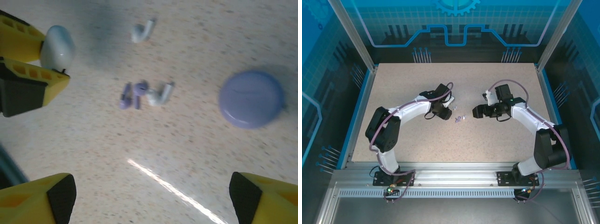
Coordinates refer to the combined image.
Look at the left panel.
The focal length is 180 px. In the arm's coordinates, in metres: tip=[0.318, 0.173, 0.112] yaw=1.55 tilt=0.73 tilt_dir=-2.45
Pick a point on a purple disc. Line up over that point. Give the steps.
Purple disc: pixel (251, 99)
Where the gripper would land: (204, 154)
Offset right in the image: about 0.044 m
Offset up in the image: about 0.048 m
Image right, in the arm's axes = (cos(yaw), sin(yaw)) = (cos(1.55), sin(1.55)) = (0.021, 1.000)
Image up, in the arm's axes = (-sin(yaw), cos(yaw)) = (-1.000, 0.021)
Move = offset right * image right + offset up * image up = 0.044 * (0.021, 1.000) + 0.048 * (-1.000, 0.021) = (-0.047, 0.045) m
Target = tip + move = (0.318, 0.173) + (-0.047, 0.045) = (0.271, 0.218) m
Distance to move = sqrt((-0.047)^2 + 0.045^2) = 0.065 m
Already lined up (within 0.02 m)? 0.065 >= 0.02, so no
